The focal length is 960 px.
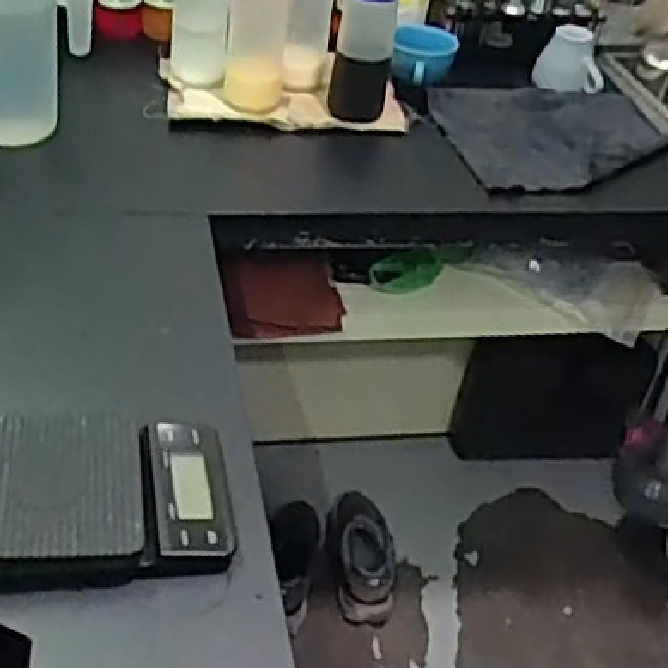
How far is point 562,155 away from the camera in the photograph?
1196 mm

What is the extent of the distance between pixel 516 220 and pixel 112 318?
498 millimetres

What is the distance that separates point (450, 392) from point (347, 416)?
0.730 feet

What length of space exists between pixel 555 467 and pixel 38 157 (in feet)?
4.713

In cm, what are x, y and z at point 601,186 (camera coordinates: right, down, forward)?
(31.5, -17.5, 116.5)

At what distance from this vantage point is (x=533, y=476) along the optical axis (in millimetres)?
2072

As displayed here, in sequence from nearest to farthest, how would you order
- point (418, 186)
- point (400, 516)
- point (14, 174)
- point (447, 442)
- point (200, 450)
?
point (200, 450), point (14, 174), point (418, 186), point (400, 516), point (447, 442)

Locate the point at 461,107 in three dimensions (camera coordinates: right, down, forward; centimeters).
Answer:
(16.3, -29.4, 126.0)

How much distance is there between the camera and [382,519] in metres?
1.875

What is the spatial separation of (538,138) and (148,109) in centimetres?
48.2

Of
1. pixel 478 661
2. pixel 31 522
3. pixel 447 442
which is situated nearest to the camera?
pixel 31 522

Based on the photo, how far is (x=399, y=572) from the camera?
1819 mm

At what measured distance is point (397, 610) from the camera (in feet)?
5.709

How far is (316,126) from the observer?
118.6cm

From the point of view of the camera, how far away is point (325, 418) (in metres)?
2.026

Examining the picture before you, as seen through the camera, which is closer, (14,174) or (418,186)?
(14,174)

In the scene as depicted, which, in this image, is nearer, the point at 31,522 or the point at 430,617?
the point at 31,522

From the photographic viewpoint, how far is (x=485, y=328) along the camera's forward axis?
1.303 metres

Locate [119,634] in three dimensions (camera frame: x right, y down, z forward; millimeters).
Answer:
(-138, 194, 608)

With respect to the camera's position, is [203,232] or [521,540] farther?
[521,540]

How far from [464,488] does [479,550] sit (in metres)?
0.160

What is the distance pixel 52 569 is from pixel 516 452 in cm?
162.9

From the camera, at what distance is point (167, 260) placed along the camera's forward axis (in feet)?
3.134
